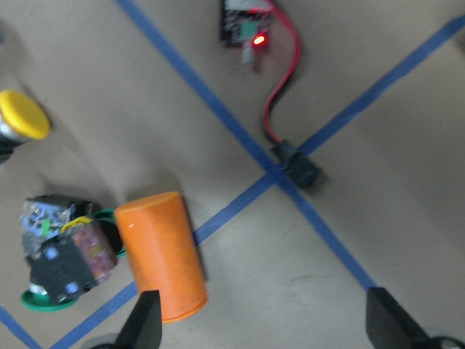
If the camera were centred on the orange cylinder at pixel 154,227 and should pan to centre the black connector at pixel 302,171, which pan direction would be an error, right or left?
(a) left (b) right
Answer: a
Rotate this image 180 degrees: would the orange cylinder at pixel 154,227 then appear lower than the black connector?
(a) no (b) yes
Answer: a
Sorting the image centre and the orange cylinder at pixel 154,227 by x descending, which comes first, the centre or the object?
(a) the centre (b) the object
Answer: a
